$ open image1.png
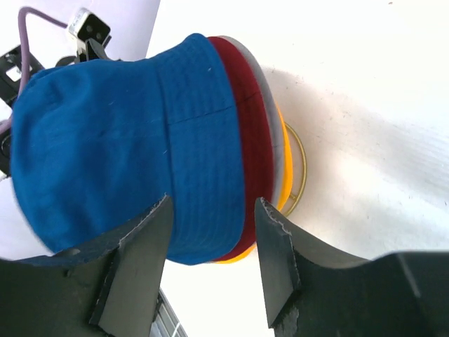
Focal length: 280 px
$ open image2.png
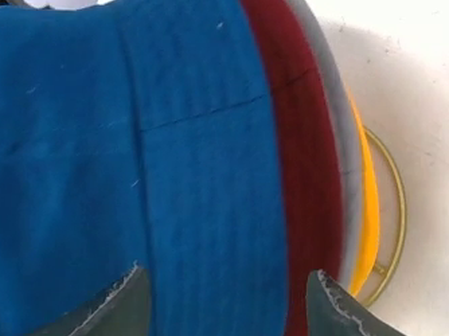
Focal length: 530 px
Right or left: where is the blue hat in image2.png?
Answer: left
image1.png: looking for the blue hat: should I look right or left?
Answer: left
